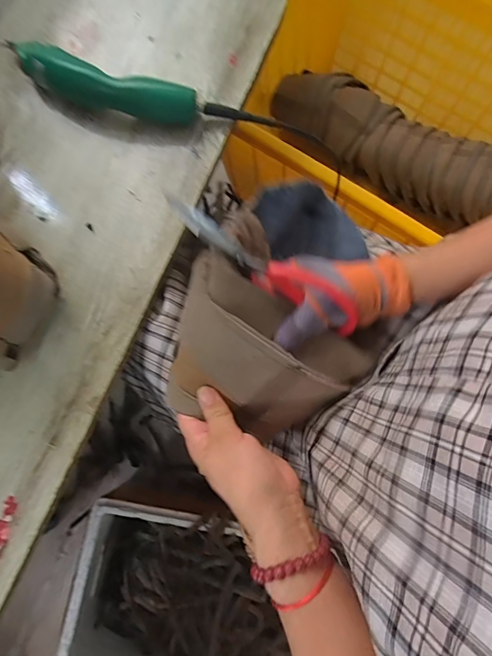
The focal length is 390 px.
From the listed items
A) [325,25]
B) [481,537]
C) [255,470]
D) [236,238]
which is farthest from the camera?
[325,25]

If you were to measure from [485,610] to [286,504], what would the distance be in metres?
0.154

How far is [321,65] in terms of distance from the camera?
0.974m

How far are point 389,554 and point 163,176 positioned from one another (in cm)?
40.1

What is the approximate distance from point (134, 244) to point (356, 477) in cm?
31.6

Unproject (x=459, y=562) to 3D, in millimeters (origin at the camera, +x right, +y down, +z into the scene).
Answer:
(94, 103, 175)

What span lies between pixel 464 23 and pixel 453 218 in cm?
37.1

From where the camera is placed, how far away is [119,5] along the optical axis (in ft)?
1.598

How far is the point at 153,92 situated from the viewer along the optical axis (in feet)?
1.384

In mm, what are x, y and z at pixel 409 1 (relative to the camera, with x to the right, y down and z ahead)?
(315, -629, 712)

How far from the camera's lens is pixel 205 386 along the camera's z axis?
0.337 meters

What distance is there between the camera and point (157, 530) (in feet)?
2.451

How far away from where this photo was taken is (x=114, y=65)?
0.471 m

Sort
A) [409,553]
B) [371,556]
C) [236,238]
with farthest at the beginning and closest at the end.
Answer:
1. [236,238]
2. [371,556]
3. [409,553]

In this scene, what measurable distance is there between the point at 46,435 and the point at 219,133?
1.206ft

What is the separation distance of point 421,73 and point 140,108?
72.5cm

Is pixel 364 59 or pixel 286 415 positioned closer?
pixel 286 415

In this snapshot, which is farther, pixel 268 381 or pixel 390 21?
pixel 390 21

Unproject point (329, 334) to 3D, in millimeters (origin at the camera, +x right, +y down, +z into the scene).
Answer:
(74, 5, 344)

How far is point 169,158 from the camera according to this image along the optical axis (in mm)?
441

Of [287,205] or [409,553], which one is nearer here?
[409,553]

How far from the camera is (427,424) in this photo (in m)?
0.216

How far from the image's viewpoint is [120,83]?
16.42 inches
